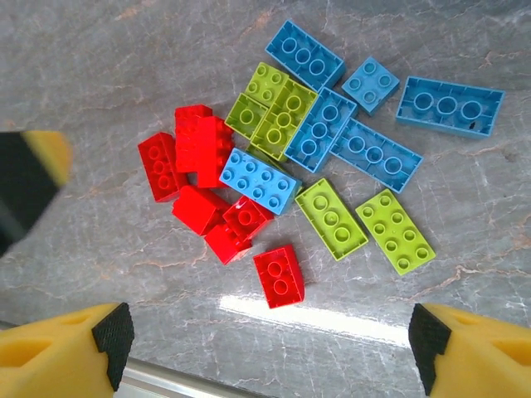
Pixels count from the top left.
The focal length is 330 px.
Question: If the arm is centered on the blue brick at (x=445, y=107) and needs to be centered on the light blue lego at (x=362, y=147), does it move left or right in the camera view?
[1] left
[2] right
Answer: 1

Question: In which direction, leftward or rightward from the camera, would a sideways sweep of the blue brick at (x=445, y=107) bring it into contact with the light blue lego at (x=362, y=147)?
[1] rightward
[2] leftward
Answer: 2

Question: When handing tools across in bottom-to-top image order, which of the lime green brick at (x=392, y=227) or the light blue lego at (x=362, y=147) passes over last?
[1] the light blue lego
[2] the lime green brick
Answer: 1

